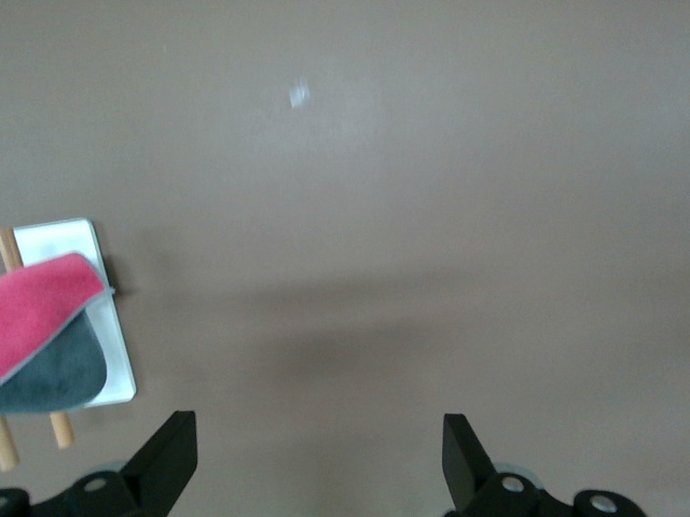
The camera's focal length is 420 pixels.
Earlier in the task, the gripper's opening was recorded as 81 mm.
### Point (332, 450) — depth?
0.585 metres

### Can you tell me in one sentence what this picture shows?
Two black gripper fingers reach over a mostly bare greyish-brown surface, with a pink and dark grey cloth lying over a white, round-cornered object and pale wooden rods at the left.

### How far away does the cloth at (43, 312) sit from the point where this was shot?
0.428 metres

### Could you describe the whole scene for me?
The view looks onto a smooth, slightly shiny greyish-brown surface that is mostly empty, with soft shadows and a small bright reflection. At the left edge, a pink and dark grey cloth is draped over a white object with rounded corners, and pale wooden rods stick out around it. Two dark gripper fingers come in from the bottom edge.

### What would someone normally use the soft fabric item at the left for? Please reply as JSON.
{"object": "cloth", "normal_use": "wiping and drying surfaces or dishes"}

### Of point (277, 61) and point (604, 470), which one is farther from the camera?
point (604, 470)

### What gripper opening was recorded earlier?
The recorded gripper opening was 81 mm.

### How far is point (361, 187) to the cloth at (43, 312)?
0.373 metres

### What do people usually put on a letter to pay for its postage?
A postage stamp

